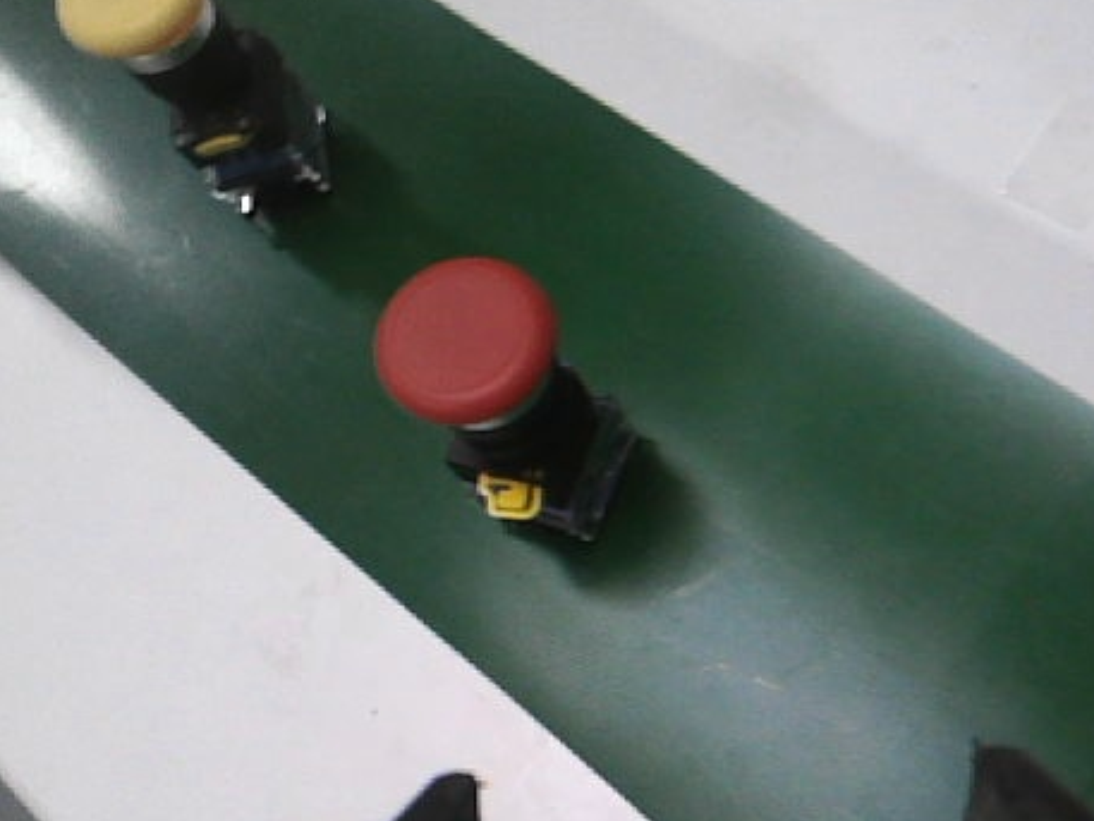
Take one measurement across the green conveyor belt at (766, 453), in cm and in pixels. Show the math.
True size ≈ 14.3 cm
Opposite edges: (579, 750), (878, 276)
Size in the image = √((878 - 579)² + (750 - 276)²) = 560 px
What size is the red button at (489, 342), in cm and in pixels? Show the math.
True size ≈ 3.6 cm
Opposite edges: (377, 342), (554, 342)
Size in the image = 554 - 377 = 177 px
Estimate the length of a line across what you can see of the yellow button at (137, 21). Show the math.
True size ≈ 3.1 cm
Opposite edges: (61, 21), (195, 21)
Size in the image = 195 - 61 = 134 px
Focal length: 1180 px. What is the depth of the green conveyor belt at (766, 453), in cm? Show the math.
Depth = focal length × true size / size in the image = 1180 × 14.3 / 560 = 30.1 cm
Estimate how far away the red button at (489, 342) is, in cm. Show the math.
Depth = focal length × true size / size in the image = 1180 × 3.6 / 177 = 24.0 cm
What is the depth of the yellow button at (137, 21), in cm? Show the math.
Depth = focal length × true size / size in the image = 1180 × 3.1 / 134 = 27.3 cm
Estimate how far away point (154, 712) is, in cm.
38.0
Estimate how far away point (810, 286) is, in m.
0.311
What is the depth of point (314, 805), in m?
0.363
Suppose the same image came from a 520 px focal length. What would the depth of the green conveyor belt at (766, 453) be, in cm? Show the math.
Depth = focal length × true size / size in the image = 520 × 14.3 / 560 = 13.3 cm
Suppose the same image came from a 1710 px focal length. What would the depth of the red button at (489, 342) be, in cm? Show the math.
Depth = focal length × true size / size in the image = 1710 × 3.6 / 177 = 34.8 cm
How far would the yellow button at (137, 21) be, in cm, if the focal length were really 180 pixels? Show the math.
Depth = focal length × true size / size in the image = 180 × 3.1 / 134 = 4.2 cm
